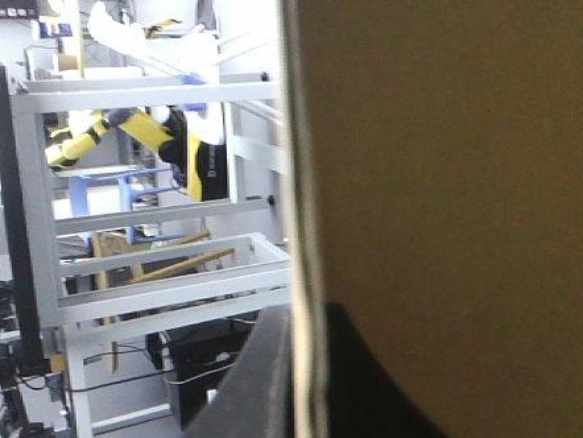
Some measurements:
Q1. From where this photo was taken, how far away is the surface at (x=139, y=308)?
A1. 186.1 cm

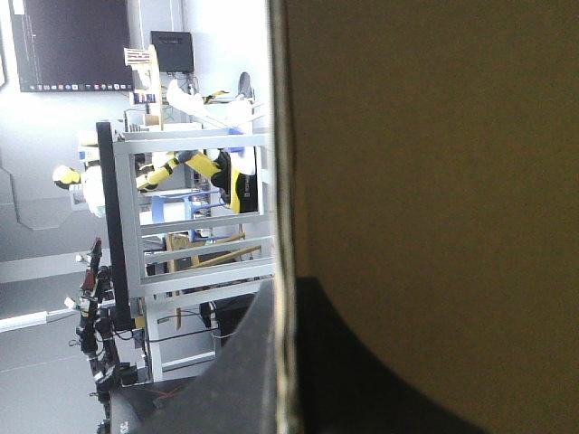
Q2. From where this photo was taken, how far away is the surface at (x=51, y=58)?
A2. 464.9 cm

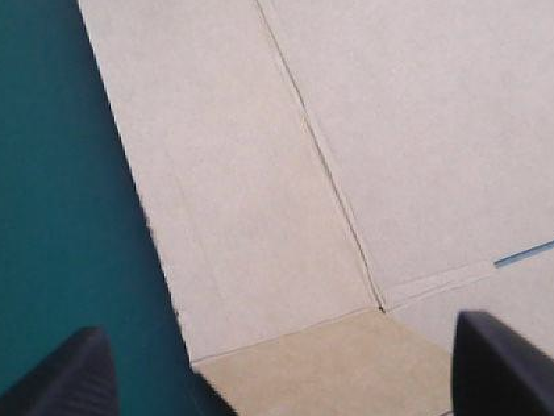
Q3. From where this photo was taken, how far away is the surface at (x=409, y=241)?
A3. 32.5 cm

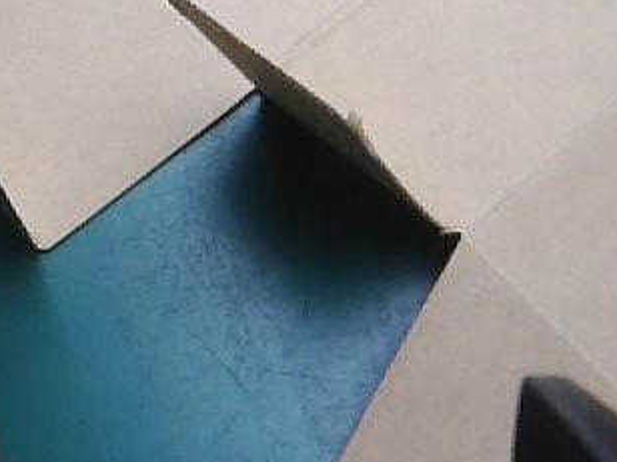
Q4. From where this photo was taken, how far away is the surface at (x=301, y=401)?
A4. 33.1 cm

